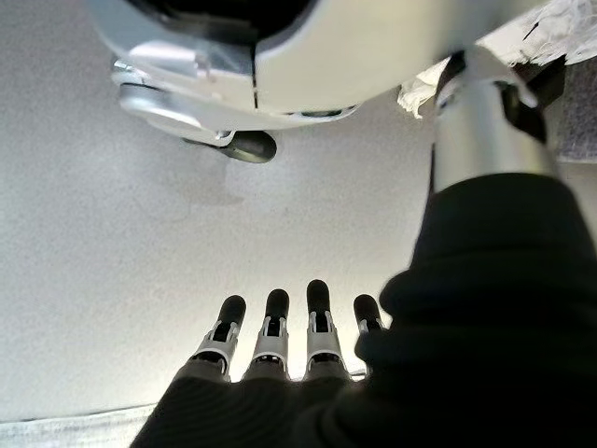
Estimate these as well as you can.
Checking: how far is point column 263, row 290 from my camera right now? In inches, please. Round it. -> 25 inches
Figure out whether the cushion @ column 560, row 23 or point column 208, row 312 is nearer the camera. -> The cushion @ column 560, row 23
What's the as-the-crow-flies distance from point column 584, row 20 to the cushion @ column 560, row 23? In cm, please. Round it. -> 3 centimetres
